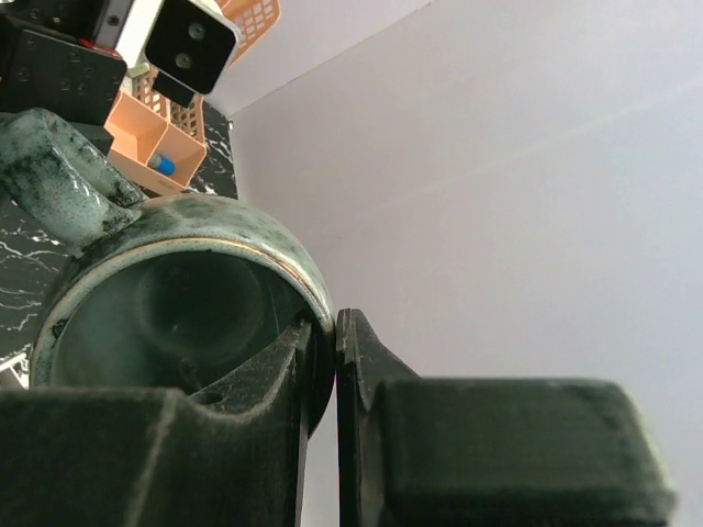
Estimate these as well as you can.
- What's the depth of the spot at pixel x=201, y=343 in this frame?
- About 7 in.
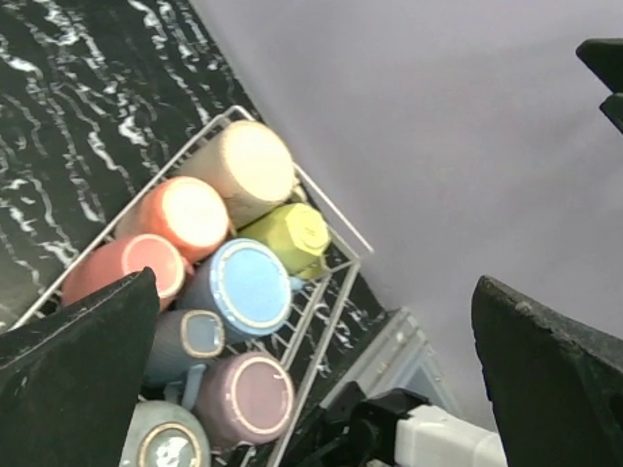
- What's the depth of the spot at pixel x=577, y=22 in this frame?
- About 24 in.
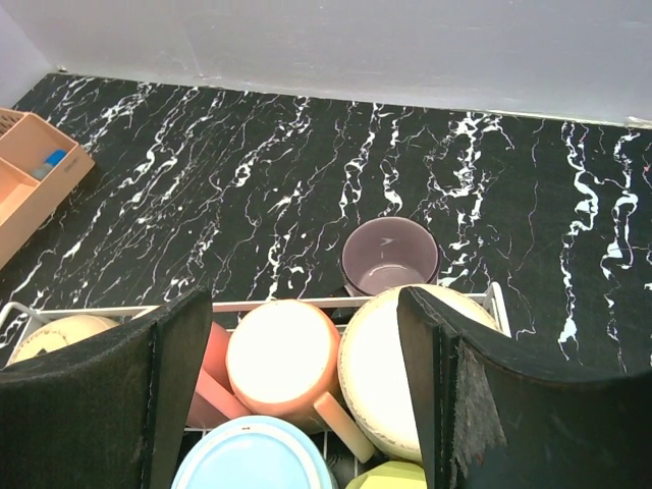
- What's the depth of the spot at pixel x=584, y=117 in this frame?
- About 21 in.
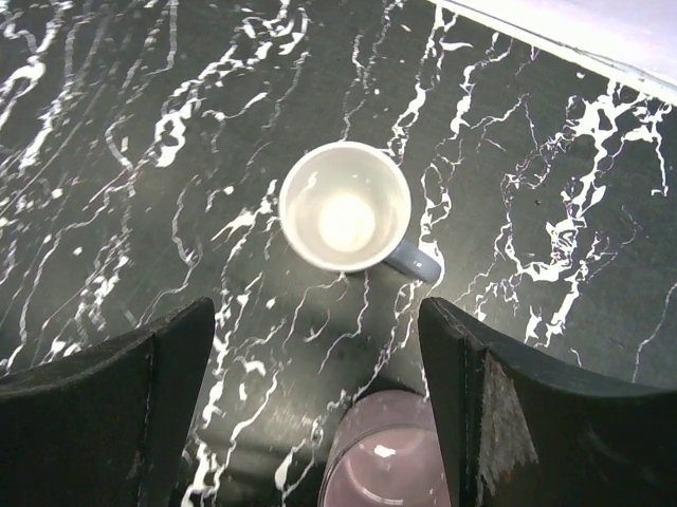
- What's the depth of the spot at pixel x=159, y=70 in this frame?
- About 13 in.
